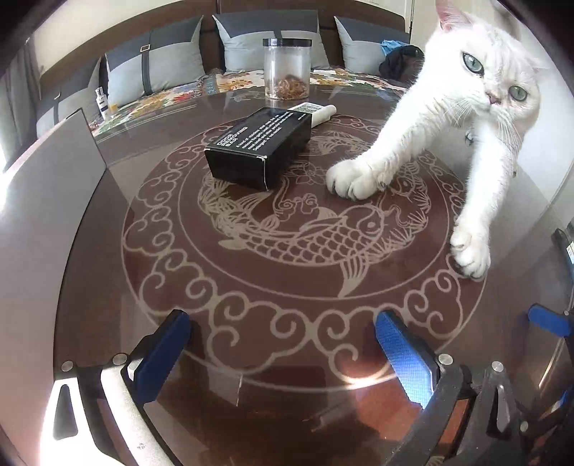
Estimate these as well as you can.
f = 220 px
Q: Are the camera and the surface at (422, 107) separated by more than 29cm?
A: nope
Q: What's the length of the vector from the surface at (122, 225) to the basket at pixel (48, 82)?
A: The camera can't see the basket from here.
Q: I want to know how far the surface at (128, 159) is from the camera.
A: 22.8cm
Q: Point to the white tube, then give the depth in centimetres.
A: (320, 113), 24.5cm
Q: Where in the image can you see a round brown table?
A: (273, 358)
Q: is there a black box here
A: yep
